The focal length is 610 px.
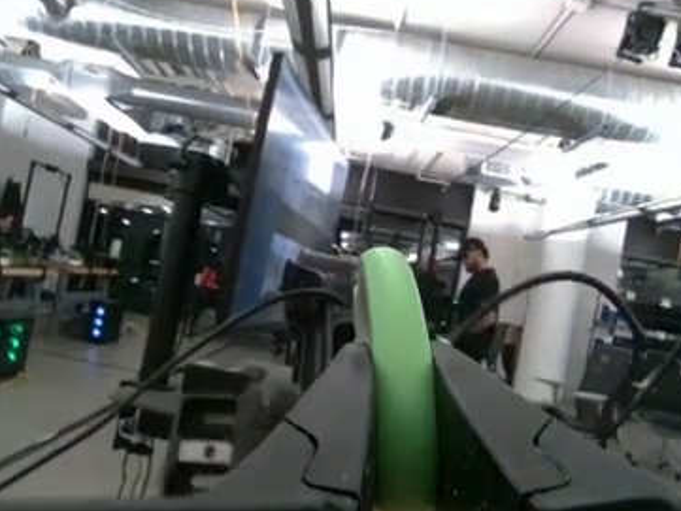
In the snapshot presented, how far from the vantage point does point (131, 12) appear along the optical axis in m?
4.382

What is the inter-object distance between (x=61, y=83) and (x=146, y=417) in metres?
5.121

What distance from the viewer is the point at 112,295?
6.099 m

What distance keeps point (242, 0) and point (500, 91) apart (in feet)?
6.371

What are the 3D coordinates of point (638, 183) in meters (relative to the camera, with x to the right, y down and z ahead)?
(2.644, -0.637, 5.426)

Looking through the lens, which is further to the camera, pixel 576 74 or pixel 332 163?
pixel 576 74

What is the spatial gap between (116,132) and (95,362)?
2239mm

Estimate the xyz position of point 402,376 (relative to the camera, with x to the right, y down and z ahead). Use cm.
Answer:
(0.9, 1.8, 9.3)

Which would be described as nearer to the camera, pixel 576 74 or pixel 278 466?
pixel 278 466

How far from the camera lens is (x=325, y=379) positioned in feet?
0.290

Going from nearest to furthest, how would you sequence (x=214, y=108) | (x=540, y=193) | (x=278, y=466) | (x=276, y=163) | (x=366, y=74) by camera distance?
(x=278, y=466)
(x=276, y=163)
(x=366, y=74)
(x=214, y=108)
(x=540, y=193)

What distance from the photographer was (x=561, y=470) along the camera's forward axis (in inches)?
2.43

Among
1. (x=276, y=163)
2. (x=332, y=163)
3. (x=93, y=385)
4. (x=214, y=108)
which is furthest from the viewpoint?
(x=214, y=108)

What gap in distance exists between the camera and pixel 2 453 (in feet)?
10.424

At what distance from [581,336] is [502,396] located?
589.8cm

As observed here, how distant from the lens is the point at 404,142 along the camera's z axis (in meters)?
5.698

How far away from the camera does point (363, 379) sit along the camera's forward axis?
0.088m

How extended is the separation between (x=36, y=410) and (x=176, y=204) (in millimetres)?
3563

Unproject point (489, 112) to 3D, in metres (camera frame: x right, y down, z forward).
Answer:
(1.089, -1.050, 4.483)

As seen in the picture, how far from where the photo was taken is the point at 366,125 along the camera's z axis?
5294 millimetres

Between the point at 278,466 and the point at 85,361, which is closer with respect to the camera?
the point at 278,466

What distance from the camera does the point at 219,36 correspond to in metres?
4.383
